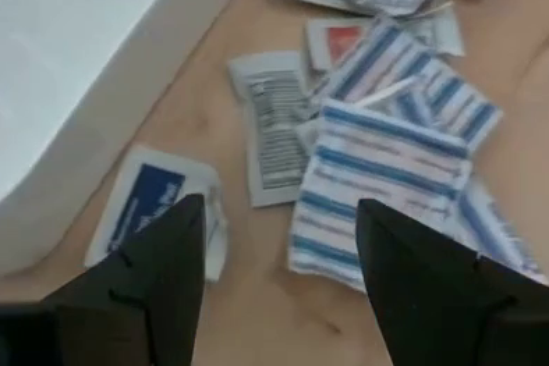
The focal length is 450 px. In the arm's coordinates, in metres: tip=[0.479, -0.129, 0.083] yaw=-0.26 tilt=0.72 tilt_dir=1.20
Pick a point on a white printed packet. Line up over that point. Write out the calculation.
White printed packet: pixel (266, 73)
Spot straight below the gripper: (256, 248)
Error right in the image: about 0.004 m
Error up in the image: about 0.069 m
Image right, in the arm's axes = (cos(yaw), sin(yaw)) = (cos(-0.26), sin(-0.26)) = (0.966, -0.257)
Image up, in the arm's axes = (-sin(yaw), cos(yaw)) = (0.257, 0.966)
Move = error right * image right + error up * image up = 0.004 * (0.966, -0.257) + 0.069 * (0.257, 0.966) = (0.022, 0.066) m
New position = tip + move = (0.479, -0.129) + (0.022, 0.066) = (0.501, -0.063) m
Length of the move = sqrt(0.022^2 + 0.066^2) = 0.070 m
Lined up before the move (within 0.02 m)? 0.070 >= 0.02, so no
